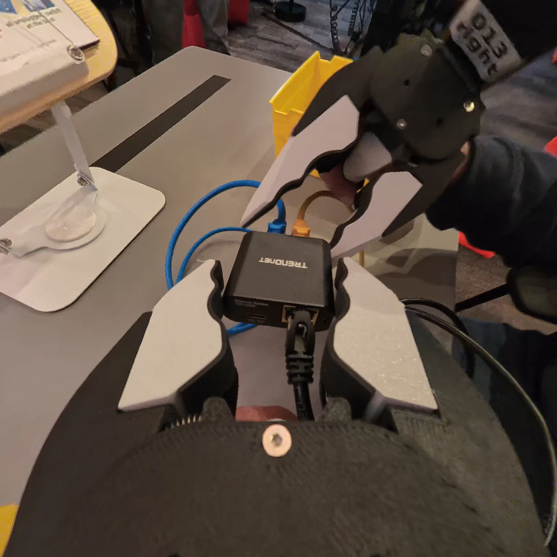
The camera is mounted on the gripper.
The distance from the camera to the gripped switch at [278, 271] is twelve centimetres.
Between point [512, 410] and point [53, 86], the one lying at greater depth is point [512, 410].
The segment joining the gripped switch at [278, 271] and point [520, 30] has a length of fifteen centimetres.
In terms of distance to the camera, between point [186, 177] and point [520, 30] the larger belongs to point [186, 177].
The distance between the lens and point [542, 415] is twenty-four centimetres.
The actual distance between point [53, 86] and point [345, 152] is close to twenty-eight centimetres.
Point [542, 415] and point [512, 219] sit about twenty centimetres from each other.
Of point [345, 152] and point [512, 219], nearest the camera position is point [345, 152].
